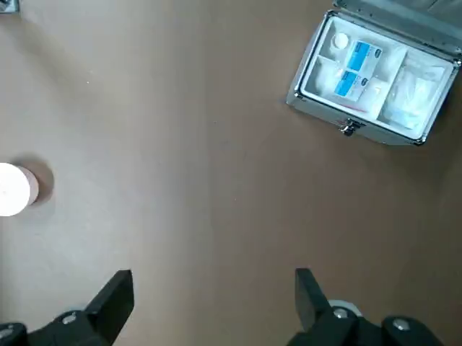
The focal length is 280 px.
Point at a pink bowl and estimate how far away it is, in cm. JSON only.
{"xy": [11, 189], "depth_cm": 64.6}
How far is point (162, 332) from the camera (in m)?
0.677
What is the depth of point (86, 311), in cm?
10.6
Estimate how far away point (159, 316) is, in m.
0.673
